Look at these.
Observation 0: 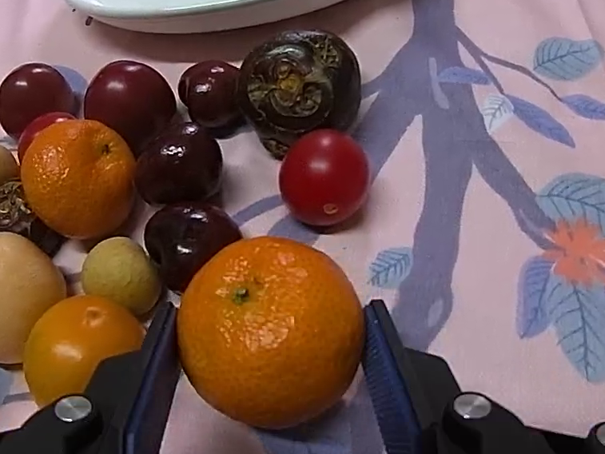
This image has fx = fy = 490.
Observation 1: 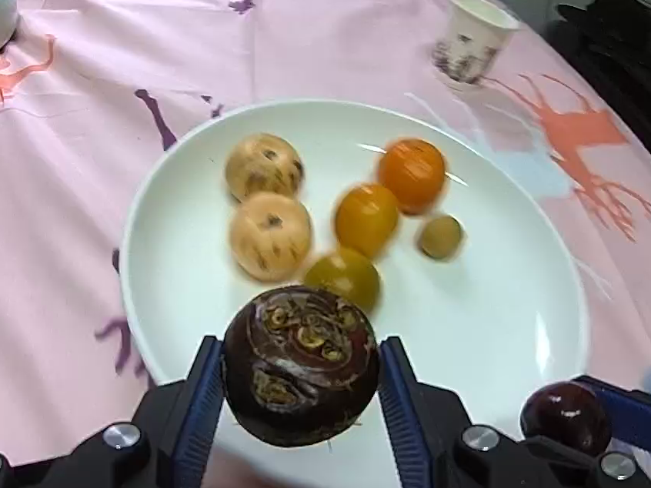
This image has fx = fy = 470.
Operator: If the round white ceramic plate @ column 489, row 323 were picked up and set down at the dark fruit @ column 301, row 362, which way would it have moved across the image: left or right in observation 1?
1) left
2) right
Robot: 1) left
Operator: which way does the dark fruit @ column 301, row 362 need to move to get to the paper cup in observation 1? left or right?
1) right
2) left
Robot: 1) right
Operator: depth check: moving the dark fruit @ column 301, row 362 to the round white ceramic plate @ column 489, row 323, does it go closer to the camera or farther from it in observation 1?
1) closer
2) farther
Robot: 2) farther
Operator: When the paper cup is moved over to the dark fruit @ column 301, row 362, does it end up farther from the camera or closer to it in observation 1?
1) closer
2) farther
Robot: 1) closer
